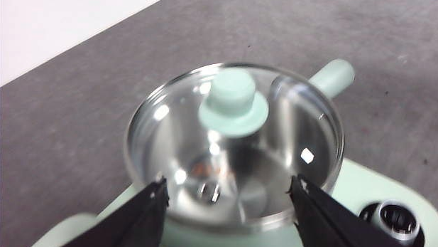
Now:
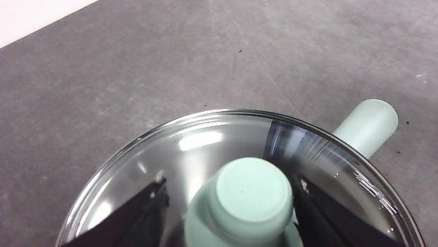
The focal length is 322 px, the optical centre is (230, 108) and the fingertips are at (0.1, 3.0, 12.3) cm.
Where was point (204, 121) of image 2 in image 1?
[214, 73]
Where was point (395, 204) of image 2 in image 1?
[330, 109]
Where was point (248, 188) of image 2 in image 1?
[231, 79]
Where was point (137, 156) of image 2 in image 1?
[174, 92]
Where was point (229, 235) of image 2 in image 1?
[221, 105]
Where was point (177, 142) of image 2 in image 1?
[196, 85]
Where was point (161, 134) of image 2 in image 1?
[187, 80]
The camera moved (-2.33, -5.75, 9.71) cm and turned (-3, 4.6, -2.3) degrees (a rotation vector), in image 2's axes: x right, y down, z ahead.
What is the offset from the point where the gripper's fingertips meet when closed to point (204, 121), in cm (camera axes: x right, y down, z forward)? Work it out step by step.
Match in image 1: (214, 73)
Lens distortion: small
Corrected for the turn = (214, 73) rotated by (3, -4.6, 2.3) degrees = (190, 54)
Disparity in y = 54 - 121 = -67 px
Pixels from centre = 54 - 108 = -54 px
Depth = (focal length × move down - pixels from centre × move ahead) / disparity = (322 × (-5.75) - (-54) × 9.71) / (-67) = (-1851.5 - (-524.34)) / (-67) = -1327.16 / (-67) = 19.8 cm
Right of the camera = (x - centre x) × depth / focal length = (204 - 230) × 19.8 / 322 = -1.6 cm
Down from the camera = (y - centre y) × depth / focal length = (121 - 108) × 19.8 / 322 = 0.8 cm
Offset = (right, down, depth) - fingertips = (-1.6, 0.8, 19.8) - (0.1, 3.0, 12.3) = (-1.7, -2.2, 7.5) cm
If I closed now, would that point be between the fingertips? no
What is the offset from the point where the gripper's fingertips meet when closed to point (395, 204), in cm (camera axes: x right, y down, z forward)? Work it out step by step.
Match in image 1: (330, 109)
Lens distortion: small
Corrected for the turn = (330, 109) rotated by (3, -4.6, 2.3) degrees = (303, 96)
Disparity in y = 96 - 204 = -108 px
Pixels from centre = 96 - 108 = -12 px
Depth = (focal length × move down - pixels from centre × move ahead) / disparity = (322 × (-5.75) - (-12) × 9.71) / (-108) = (-1851.5 - (-116.52)) / (-108) = -1734.98 / (-108) = 16.1 cm
Right of the camera = (x - centre x) × depth / focal length = (395 - 230) × 16.1 / 322 = 8.3 cm
Down from the camera = (y - centre y) × depth / focal length = (204 - 108) × 16.1 / 322 = 4.8 cm
Offset = (right, down, depth) - fingertips = (8.3, 4.8, 16.1) - (0.1, 3.0, 12.3) = (8.2, 1.8, 3.8) cm
If I closed now, would that point be between the fingertips? no
